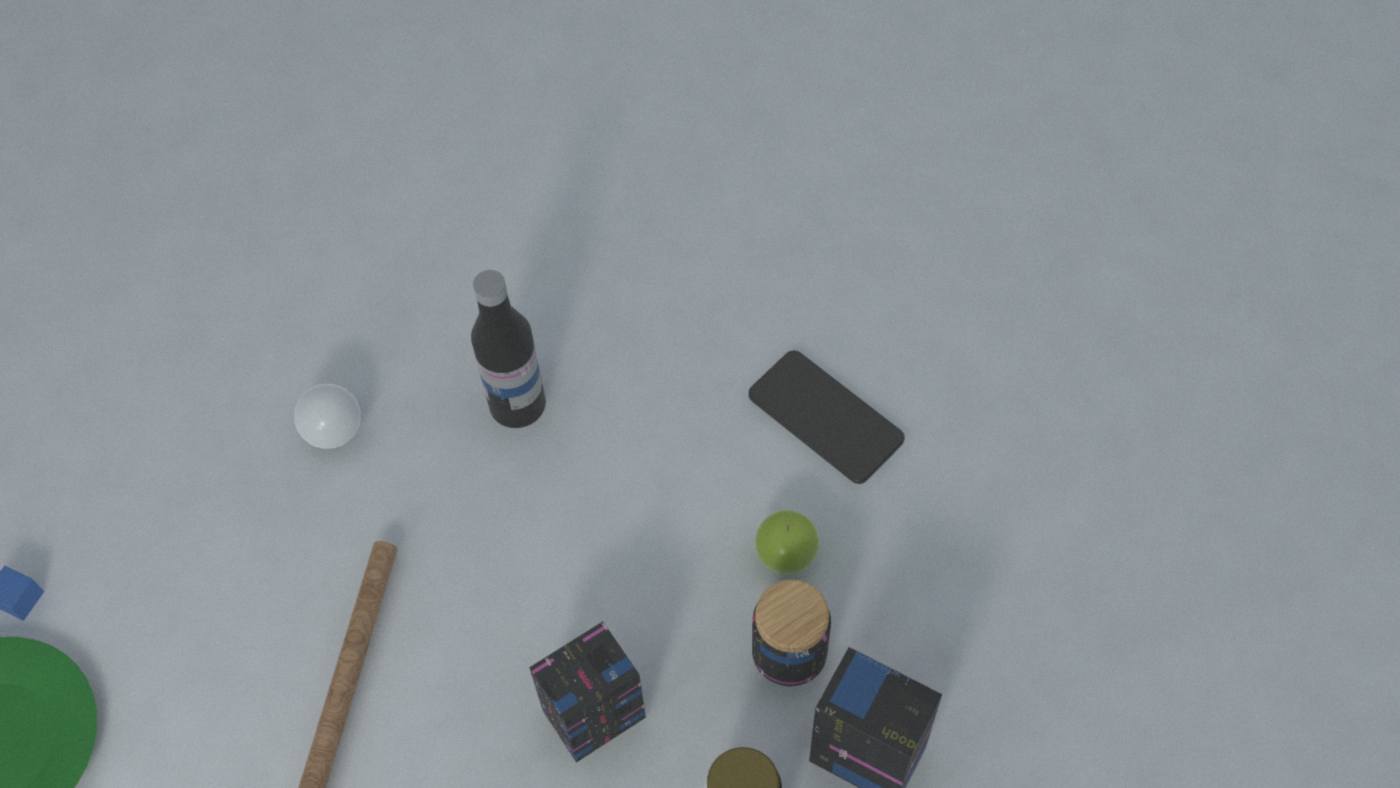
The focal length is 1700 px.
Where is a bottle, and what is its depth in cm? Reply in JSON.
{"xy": [506, 355], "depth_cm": 165.1}
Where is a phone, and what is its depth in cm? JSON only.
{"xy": [826, 416], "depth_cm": 176.4}
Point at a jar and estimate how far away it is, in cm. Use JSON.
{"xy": [790, 632], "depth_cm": 154.9}
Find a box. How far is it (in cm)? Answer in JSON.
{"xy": [589, 691], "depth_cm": 150.6}
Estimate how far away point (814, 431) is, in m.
1.756
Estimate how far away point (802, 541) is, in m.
1.646
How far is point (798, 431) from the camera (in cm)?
175.7
